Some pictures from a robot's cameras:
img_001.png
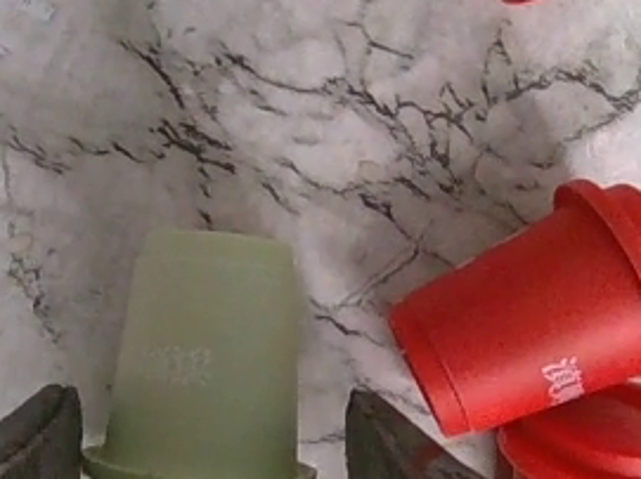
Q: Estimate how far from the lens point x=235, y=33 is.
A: Approximately 15.6 cm.
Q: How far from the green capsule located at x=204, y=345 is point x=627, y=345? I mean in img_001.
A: Approximately 6.5 cm.
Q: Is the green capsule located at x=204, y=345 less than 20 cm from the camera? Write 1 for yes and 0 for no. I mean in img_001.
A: 1
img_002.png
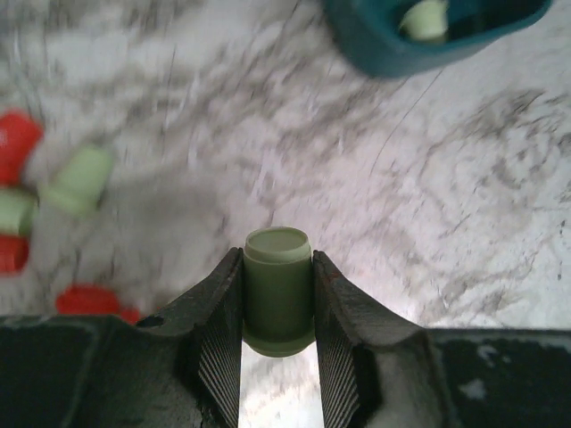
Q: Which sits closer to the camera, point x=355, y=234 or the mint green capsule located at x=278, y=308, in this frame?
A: The mint green capsule located at x=278, y=308.
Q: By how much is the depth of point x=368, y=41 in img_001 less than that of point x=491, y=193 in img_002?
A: 13.3 cm.
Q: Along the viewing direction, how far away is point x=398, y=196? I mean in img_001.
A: Approximately 16.6 cm.
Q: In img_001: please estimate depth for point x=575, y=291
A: Approximately 14.4 cm.
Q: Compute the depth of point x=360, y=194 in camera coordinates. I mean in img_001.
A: Approximately 16.4 cm.
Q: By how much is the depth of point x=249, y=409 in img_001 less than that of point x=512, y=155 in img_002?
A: 17.8 cm.
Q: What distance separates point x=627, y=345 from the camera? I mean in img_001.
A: Approximately 14.5 cm.
